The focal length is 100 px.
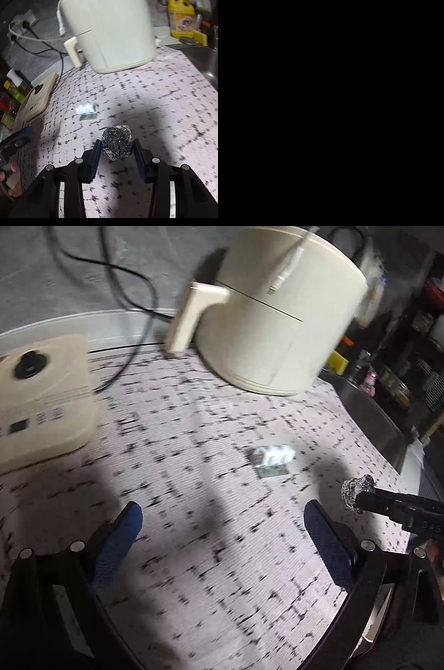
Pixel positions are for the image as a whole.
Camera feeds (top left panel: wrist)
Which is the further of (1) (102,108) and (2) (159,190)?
(1) (102,108)

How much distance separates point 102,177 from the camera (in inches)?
5.38

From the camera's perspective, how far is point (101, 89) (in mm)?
252

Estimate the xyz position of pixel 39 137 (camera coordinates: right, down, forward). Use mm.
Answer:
(-204, 79, 243)

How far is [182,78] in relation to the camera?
0.595 feet

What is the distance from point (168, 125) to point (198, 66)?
0.235m

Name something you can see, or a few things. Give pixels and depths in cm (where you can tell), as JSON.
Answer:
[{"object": "crumpled foil ball", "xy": [116, 144], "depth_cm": 10.9}, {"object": "speckled counter mat", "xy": [167, 108], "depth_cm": 16.3}, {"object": "yellow bottle", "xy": [182, 18]}]

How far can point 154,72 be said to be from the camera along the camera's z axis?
8.52 inches

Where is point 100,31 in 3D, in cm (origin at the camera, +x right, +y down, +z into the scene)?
(-2.2, -16.1, 17.0)

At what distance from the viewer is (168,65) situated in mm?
215

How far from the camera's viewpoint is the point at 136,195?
10.4 cm

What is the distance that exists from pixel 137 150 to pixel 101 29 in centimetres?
22.1

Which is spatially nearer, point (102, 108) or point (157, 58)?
point (102, 108)

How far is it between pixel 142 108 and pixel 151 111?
0.018 m

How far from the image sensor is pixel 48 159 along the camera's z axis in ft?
0.622

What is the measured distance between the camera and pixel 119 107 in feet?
0.660

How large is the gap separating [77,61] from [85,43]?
0.400ft
